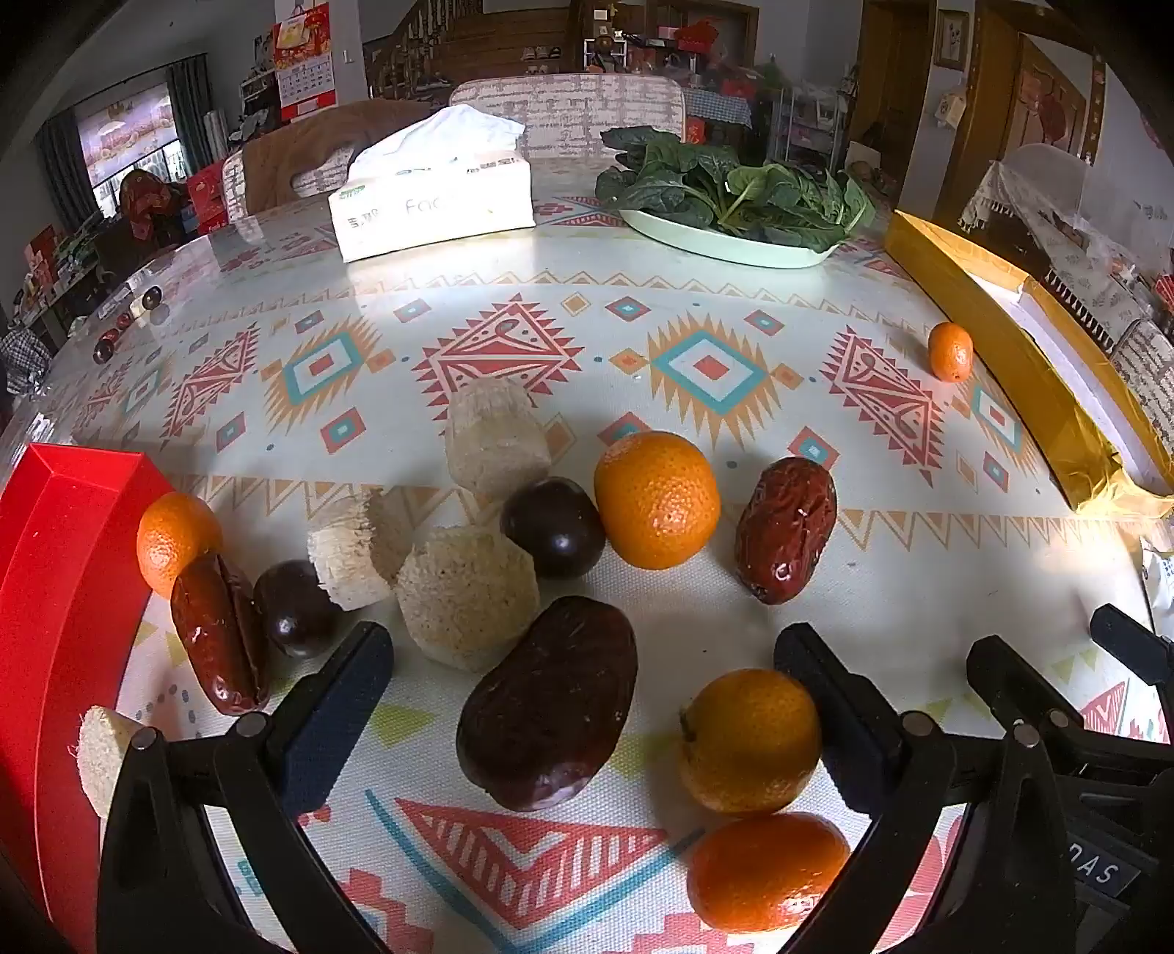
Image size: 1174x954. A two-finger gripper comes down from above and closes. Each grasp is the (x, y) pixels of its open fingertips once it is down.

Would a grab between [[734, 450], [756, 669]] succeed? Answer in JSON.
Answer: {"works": true}

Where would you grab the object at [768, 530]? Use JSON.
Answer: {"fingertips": [[730, 462], [825, 641]]}

